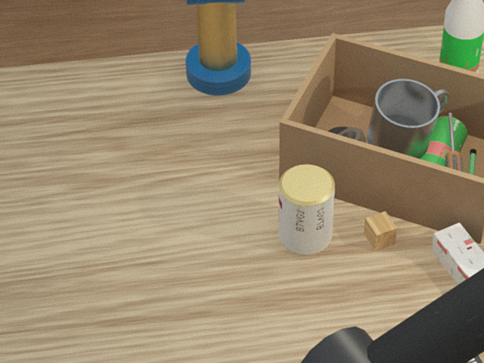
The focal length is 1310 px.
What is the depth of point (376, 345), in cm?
130.7
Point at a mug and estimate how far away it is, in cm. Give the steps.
Pixel: (405, 110)
Endpoints: (396, 151), (417, 81)
Apparent size = √((417 - 396)² + (151 - 81)²) = 73 px
Physical size ≈ 10.4 cm
Distance from the camera = focal length · physical size / apparent size = 1310 · 10.4 / 73 = 186.6 cm
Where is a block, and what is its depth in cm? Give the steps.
Pixel: (380, 231)
Endpoints: (374, 215), (385, 247)
Apparent size = √((385 - 374)² + (247 - 215)²) = 34 px
Physical size ≈ 4.7 cm
Distance from the camera = focal length · physical size / apparent size = 1310 · 4.7 / 34 = 181.1 cm
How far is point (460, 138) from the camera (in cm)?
186.9
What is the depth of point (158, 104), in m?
1.990
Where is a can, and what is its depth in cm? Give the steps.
Pixel: (305, 209)
Endpoints: (305, 254), (307, 165)
Apparent size = √((307 - 305)² + (254 - 165)²) = 89 px
Physical size ≈ 12.5 cm
Distance from the camera = focal length · physical size / apparent size = 1310 · 12.5 / 89 = 184.0 cm
